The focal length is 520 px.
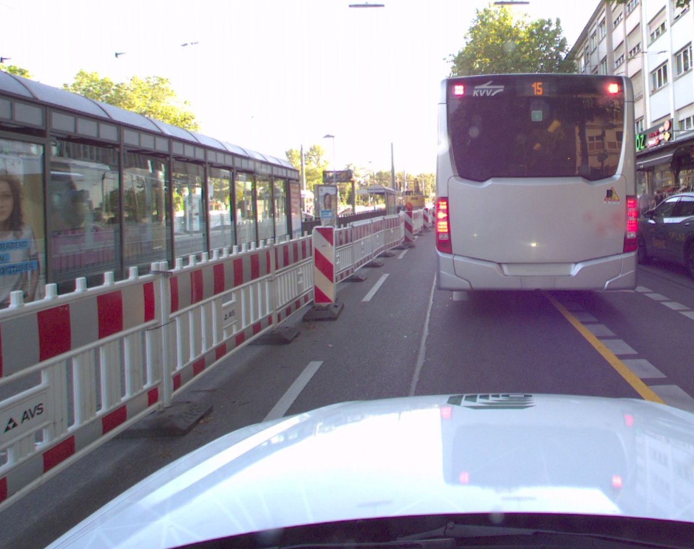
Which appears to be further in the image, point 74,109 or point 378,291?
point 378,291

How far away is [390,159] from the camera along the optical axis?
5925cm

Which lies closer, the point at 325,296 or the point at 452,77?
the point at 452,77

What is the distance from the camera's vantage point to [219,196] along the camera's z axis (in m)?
11.7

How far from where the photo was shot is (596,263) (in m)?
5.83

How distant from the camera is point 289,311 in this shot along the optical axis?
276 inches

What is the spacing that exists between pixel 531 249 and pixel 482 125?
5.31ft

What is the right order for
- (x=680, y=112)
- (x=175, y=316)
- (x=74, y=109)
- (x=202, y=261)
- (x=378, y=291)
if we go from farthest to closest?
(x=680, y=112), (x=378, y=291), (x=74, y=109), (x=202, y=261), (x=175, y=316)

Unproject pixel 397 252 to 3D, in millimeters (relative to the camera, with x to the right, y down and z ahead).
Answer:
(1557, -613, 15440)

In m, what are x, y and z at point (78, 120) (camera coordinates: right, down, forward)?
(-3.23, -1.97, 7.42)

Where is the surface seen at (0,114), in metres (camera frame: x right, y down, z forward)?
(-3.43, -1.69, 6.30)

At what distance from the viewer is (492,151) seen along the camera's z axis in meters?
5.98

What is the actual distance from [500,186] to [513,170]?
251mm

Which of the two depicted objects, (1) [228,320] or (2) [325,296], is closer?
(1) [228,320]

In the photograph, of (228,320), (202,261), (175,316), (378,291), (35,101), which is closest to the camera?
(175,316)

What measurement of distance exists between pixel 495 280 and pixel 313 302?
2669 millimetres

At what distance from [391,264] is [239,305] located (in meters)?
7.65

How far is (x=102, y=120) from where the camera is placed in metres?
7.75

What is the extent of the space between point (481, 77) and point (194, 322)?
409 centimetres

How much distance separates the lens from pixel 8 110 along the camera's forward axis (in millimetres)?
6378

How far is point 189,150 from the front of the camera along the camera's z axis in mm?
10263

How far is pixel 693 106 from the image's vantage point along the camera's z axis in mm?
20276

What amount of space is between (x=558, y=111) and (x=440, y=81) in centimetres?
152
